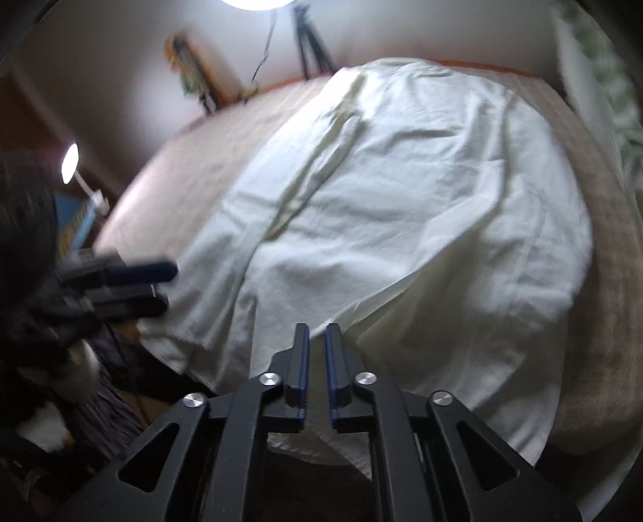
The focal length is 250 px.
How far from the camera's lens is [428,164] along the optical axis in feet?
0.643

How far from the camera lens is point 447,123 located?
22.1 centimetres

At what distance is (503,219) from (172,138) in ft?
3.296

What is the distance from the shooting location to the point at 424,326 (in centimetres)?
13.4

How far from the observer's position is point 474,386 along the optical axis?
109 mm

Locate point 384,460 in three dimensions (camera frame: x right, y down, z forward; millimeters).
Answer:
(16, 46, 44)

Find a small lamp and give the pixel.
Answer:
(70, 163)

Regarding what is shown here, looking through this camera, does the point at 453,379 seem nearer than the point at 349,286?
Yes

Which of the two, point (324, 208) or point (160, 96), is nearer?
point (324, 208)

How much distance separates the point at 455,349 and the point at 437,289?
0.125 ft

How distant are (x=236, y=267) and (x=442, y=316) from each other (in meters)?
0.156

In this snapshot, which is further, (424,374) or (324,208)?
(324,208)

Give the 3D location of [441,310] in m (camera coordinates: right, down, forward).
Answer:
(0.075, 0.027, 0.135)

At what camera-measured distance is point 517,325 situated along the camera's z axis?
0.112m

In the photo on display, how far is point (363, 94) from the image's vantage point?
1.014 feet

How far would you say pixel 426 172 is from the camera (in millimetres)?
191

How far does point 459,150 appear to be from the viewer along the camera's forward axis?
18.4cm

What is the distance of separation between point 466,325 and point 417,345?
0.109 feet
